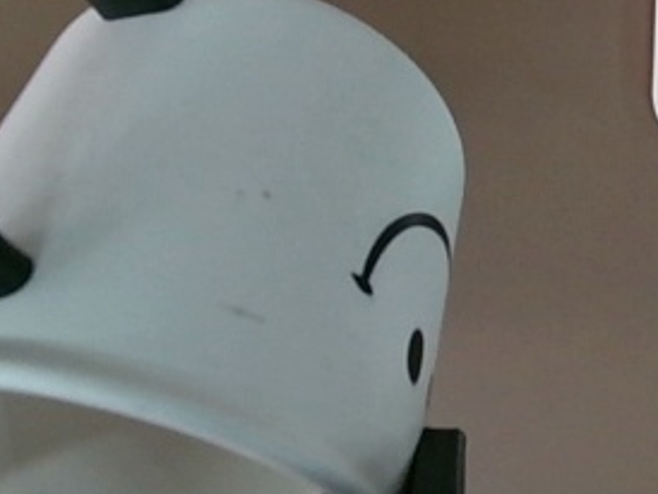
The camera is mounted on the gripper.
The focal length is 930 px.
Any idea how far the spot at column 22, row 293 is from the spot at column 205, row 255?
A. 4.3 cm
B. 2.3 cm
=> B
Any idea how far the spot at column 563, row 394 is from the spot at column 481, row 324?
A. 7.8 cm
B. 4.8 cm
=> A
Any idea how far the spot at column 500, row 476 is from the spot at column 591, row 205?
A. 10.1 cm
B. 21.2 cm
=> B
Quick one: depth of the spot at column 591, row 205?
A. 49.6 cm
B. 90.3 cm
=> A
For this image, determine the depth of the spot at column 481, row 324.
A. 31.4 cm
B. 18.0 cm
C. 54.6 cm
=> C
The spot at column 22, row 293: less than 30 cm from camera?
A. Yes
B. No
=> A
